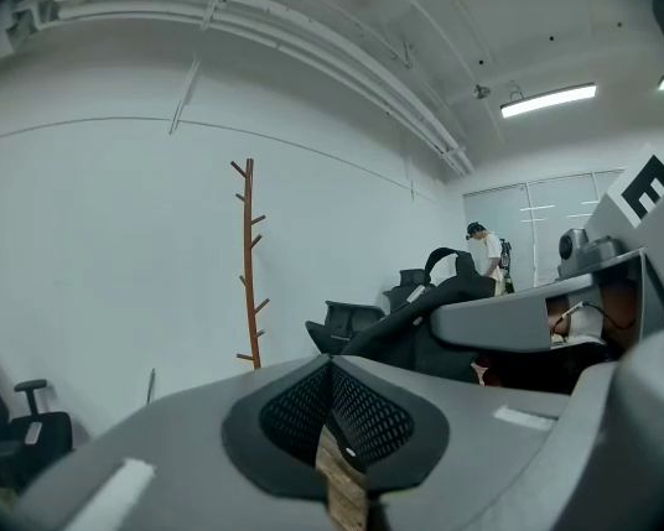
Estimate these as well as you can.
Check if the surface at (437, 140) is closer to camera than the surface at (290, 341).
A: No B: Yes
A
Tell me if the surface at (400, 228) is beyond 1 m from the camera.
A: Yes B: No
A
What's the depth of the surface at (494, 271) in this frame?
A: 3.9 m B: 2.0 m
B
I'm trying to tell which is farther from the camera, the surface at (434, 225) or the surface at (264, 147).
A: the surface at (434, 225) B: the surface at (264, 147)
A
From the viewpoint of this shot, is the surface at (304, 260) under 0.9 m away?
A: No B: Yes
A
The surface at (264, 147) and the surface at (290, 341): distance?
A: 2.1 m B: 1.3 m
B
